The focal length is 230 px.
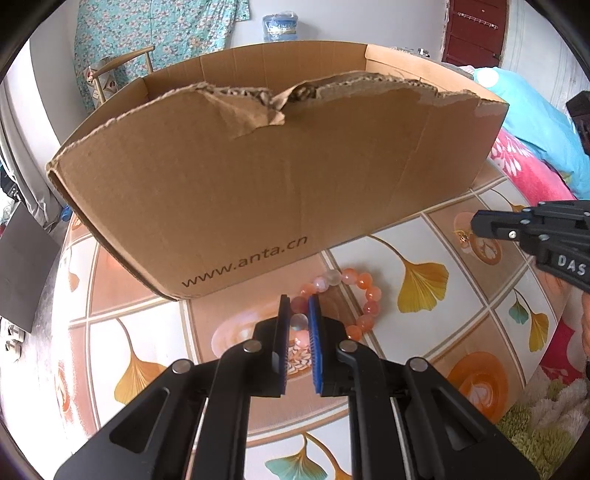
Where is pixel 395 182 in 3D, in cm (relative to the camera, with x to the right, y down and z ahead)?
(5.8, -3.9, 12.1)

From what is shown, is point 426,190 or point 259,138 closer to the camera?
point 259,138

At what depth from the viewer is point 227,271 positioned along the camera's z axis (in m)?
0.122

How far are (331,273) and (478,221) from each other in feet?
0.399

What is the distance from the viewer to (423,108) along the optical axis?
79mm

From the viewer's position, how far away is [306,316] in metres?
0.120

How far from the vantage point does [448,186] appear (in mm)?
157

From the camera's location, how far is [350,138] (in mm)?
82

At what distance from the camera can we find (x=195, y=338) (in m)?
0.118

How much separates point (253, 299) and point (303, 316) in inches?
1.26

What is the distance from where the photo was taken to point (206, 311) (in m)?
0.127

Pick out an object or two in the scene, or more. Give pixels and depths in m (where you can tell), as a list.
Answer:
- water jug [280,23]
- gold earring [462,236]: 0.156 m
- cardboard box [257,191]: 0.087 m
- chair [123,59]

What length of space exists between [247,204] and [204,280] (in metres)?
0.057

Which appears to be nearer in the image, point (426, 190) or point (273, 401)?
point (273, 401)

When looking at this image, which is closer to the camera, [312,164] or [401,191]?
[312,164]

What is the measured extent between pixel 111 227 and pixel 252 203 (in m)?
0.059

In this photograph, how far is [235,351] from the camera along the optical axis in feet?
0.246

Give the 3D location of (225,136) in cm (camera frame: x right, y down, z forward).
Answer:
(-2.2, -3.5, 6.2)
